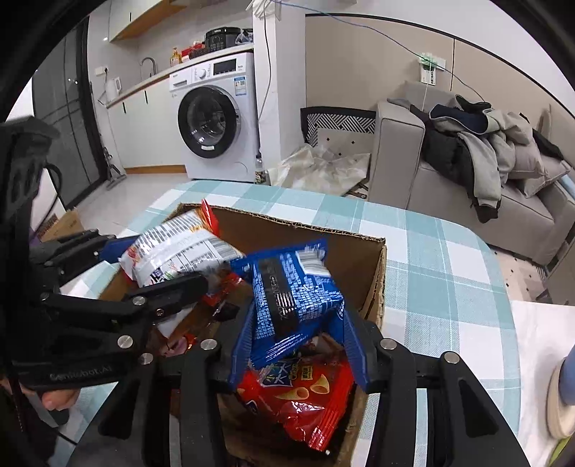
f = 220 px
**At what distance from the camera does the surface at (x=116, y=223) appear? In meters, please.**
Its depth is about 1.175 m.

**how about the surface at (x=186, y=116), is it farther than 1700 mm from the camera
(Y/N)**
N

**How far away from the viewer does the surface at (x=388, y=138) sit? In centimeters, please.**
About 74.5 cm.

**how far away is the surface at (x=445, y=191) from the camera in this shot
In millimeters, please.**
Depth: 775 mm.

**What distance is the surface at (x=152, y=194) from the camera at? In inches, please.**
55.7 in from the camera.

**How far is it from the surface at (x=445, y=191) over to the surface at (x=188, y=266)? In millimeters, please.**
Estimated: 996 mm.

